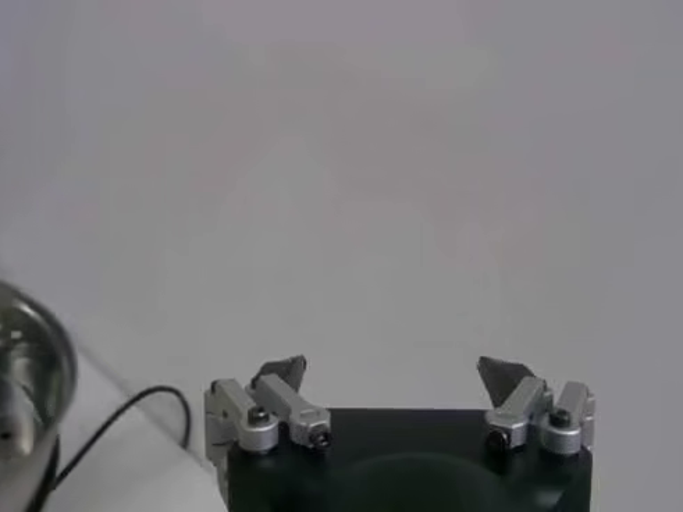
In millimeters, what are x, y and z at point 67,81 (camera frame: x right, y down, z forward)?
(-385, -246, 666)

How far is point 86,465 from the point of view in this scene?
0.504 meters

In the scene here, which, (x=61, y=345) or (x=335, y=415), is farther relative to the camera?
(x=61, y=345)

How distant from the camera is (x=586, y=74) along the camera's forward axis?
32.8cm

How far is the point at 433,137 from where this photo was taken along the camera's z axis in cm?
39.1

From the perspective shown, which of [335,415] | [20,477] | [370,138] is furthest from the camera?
[370,138]

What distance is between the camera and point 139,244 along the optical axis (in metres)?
0.603

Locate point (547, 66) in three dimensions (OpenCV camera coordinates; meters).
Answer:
(0.160, -0.147, 0.342)

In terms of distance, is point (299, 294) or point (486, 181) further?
point (299, 294)

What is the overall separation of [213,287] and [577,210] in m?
0.392

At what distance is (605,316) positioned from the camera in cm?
32.6

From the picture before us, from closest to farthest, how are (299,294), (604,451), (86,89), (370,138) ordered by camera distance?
(604,451) < (370,138) < (299,294) < (86,89)

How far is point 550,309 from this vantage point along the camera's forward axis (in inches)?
13.65

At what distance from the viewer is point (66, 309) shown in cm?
69.8

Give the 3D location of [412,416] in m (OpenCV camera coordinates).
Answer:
(0.025, 0.055, 0.156)

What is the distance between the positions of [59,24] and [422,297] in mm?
651

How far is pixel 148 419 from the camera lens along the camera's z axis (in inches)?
23.23

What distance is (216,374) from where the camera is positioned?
53.8 cm

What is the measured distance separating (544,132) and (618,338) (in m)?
0.166

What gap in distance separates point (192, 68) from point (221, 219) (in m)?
0.178

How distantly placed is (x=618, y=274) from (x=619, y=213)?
4.5 cm

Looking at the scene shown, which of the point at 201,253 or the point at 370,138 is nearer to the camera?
the point at 370,138

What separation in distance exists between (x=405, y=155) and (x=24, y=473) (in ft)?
1.115
